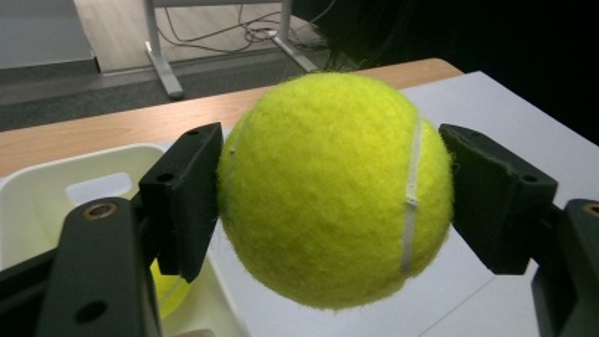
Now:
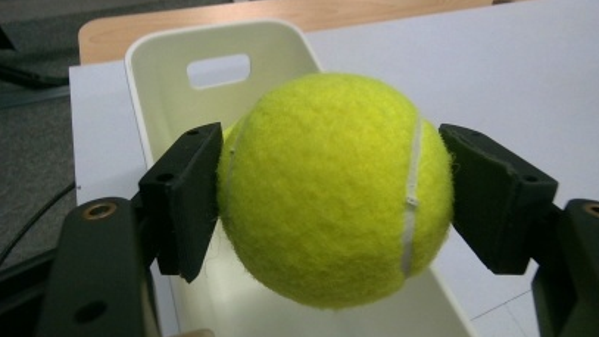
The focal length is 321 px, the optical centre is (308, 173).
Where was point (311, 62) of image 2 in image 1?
hidden
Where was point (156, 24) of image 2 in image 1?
[60, 133]
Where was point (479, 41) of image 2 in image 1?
hidden
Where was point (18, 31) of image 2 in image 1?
out of view
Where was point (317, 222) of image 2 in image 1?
moved
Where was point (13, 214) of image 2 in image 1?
out of view
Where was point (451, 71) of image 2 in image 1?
hidden
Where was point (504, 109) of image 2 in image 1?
hidden
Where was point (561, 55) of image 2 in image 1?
hidden
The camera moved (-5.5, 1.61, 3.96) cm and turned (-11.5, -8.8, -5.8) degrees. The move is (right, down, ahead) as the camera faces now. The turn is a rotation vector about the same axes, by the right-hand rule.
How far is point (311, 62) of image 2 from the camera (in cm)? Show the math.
In image 1: hidden, so can't triangulate
Depth by eye ≈ 18.0 cm
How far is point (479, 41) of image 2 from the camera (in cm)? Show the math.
In image 1: hidden, so can't triangulate
Depth by eye ≈ 37.1 cm
